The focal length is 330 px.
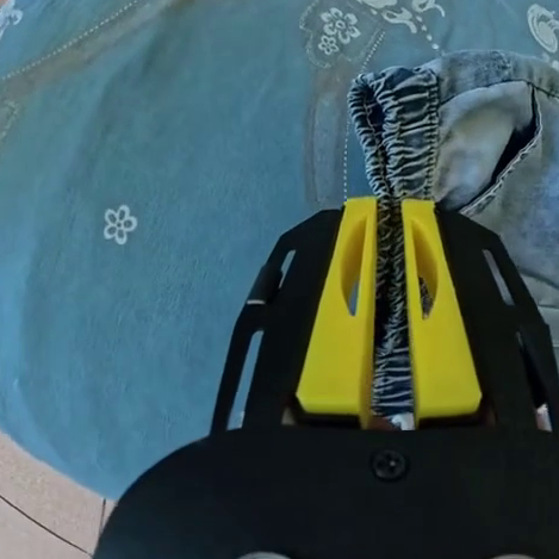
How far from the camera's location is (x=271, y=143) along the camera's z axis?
0.265 metres

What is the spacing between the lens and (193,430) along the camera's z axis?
25.9cm

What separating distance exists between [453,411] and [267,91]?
0.280 metres

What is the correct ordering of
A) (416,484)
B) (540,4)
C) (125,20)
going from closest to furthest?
(416,484), (125,20), (540,4)

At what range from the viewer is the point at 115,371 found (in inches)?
9.85

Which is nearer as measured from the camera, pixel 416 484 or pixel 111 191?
pixel 416 484

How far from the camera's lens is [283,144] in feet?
0.875

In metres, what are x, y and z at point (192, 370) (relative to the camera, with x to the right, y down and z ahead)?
(-0.068, 0.069, 0.259)

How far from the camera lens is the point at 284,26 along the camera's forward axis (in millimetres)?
262

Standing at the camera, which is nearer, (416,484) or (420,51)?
(416,484)

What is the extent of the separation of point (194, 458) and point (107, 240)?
22.6 centimetres

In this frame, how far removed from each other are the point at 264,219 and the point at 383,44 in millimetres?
223

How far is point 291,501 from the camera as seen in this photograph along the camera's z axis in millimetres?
53

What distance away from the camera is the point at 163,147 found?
0.828 feet

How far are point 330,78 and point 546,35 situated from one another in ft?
1.367

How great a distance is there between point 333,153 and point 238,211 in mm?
95

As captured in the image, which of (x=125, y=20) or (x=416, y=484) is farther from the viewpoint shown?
(x=125, y=20)

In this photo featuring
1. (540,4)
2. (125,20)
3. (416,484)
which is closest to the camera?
(416,484)

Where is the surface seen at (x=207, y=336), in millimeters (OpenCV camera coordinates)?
(-55, 44, 261)

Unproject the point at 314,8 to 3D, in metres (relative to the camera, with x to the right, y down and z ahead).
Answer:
(0.016, -0.266, 0.266)

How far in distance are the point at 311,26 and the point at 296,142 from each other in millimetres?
127

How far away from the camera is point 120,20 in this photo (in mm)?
239

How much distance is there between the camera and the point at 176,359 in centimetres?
25.7
